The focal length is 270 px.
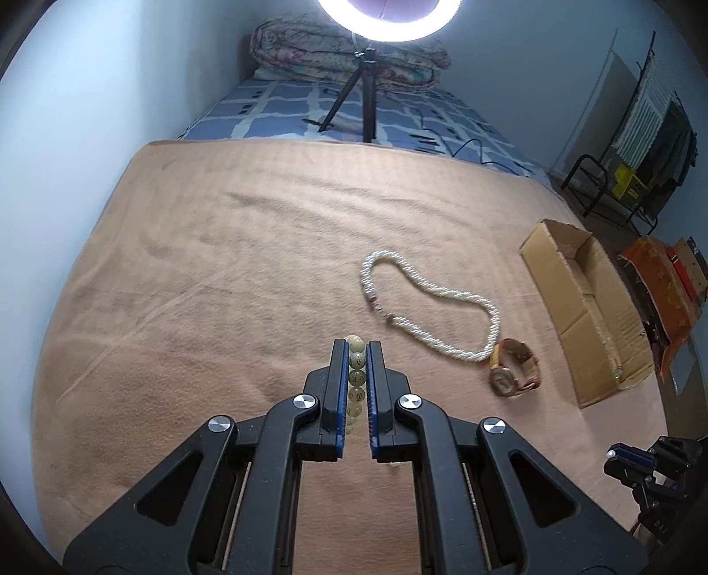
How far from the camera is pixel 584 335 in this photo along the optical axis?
223 millimetres

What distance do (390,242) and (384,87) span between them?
0.891m

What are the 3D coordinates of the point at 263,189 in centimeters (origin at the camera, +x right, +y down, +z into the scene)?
(-12.0, -11.8, 33.3)

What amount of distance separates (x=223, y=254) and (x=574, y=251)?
54.3 centimetres

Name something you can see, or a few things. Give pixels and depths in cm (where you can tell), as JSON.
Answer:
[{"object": "tan blanket", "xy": [230, 274], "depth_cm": 24.8}, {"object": "twisted pearl necklace", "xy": [443, 300]}, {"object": "brown-strapped watch", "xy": [513, 371]}, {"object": "blue checked sheet", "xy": [274, 106], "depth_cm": 58.7}, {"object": "open cardboard box", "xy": [588, 319]}, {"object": "orange box", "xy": [663, 287]}]

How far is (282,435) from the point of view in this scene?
0.213ft

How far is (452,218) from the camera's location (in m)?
0.368

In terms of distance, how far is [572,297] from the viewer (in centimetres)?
24.7

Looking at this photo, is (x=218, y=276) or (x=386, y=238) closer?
(x=218, y=276)

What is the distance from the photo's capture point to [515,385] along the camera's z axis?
20.5cm

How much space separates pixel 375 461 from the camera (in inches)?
6.77

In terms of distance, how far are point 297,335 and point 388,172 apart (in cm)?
30.5

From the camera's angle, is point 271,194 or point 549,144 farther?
point 549,144

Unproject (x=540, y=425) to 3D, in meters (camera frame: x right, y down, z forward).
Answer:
(0.190, 0.149, 0.200)

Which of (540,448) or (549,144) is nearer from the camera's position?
(540,448)

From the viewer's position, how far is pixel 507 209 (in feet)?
1.402

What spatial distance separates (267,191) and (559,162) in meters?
2.373

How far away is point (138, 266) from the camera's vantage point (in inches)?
8.93
